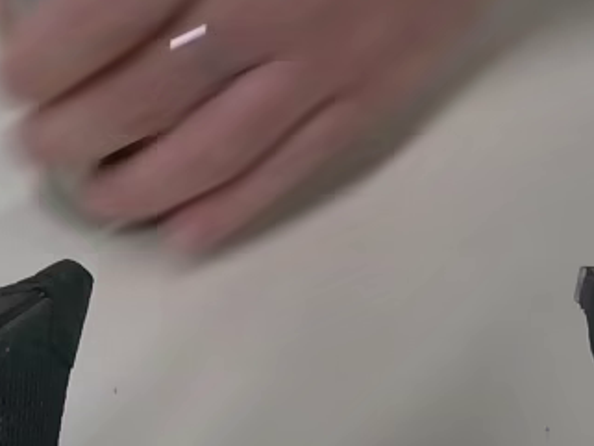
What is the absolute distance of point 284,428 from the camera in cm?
17.4

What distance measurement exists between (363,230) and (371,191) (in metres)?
0.01

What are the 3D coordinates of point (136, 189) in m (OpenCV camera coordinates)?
(-0.043, -0.009, 0.193)

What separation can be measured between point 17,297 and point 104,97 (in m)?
0.10

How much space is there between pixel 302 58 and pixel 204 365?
8.3 centimetres

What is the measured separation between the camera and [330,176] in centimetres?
23.2

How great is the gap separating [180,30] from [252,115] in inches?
1.08

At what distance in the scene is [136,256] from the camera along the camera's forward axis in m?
0.21

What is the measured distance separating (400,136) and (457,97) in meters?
0.03

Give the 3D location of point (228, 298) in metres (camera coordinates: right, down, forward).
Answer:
(-0.019, 0.021, 0.205)

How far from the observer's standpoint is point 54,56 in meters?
0.17

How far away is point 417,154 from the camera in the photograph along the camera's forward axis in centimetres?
23.6

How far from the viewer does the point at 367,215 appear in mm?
222

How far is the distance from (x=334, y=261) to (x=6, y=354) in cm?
14.4

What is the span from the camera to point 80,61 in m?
0.17

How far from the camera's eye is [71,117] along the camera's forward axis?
0.600 ft

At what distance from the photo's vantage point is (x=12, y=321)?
7.7cm

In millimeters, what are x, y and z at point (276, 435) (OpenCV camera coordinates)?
(-5, 50, 172)
